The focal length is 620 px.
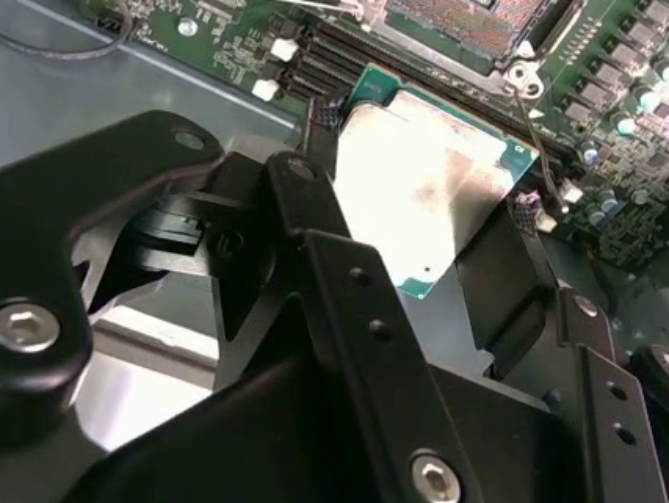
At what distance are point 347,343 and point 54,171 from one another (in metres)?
0.05

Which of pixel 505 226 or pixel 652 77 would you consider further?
pixel 652 77

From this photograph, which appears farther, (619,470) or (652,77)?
(652,77)

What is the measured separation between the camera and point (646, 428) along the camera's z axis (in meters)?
0.09

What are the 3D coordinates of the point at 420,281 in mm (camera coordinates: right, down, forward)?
(23, 8, 165)

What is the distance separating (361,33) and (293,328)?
0.648ft

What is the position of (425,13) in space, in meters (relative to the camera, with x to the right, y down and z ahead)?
(0.037, -0.098, 0.248)

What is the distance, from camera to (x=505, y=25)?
9.78 inches

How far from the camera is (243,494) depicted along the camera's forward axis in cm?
6.5

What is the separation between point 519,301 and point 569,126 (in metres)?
0.17

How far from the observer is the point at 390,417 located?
7.0 centimetres

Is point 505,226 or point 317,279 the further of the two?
point 505,226

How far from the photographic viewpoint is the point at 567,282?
0.962 feet

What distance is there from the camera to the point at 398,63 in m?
0.26

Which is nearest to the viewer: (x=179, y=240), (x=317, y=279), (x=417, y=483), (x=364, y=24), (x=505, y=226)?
(x=417, y=483)

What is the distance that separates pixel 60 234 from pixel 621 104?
0.26m

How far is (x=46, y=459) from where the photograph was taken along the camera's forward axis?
66 mm

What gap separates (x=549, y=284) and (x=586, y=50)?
166mm

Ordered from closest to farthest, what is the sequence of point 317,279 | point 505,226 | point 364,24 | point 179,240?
point 317,279
point 179,240
point 505,226
point 364,24

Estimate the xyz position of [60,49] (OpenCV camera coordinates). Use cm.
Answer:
(-10.8, -8.0, 24.4)

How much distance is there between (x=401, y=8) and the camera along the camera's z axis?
0.811 ft

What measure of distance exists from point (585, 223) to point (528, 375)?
0.22 meters

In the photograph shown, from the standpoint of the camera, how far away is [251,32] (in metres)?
0.26
